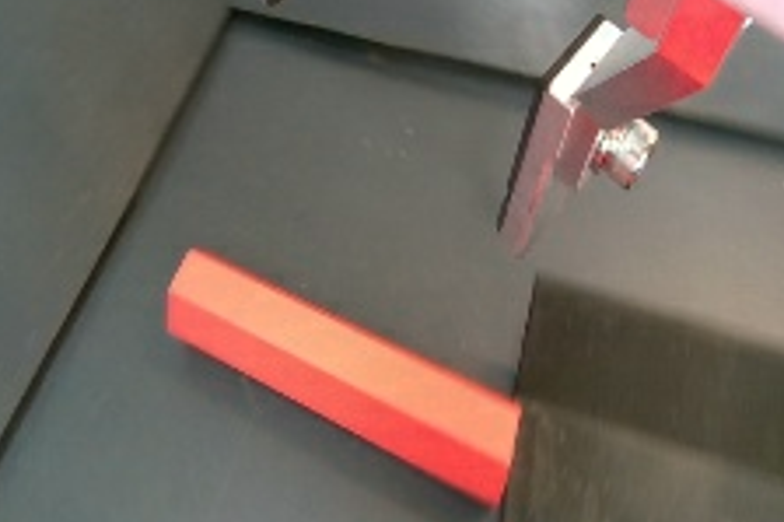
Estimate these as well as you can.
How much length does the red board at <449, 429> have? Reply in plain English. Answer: 147mm.
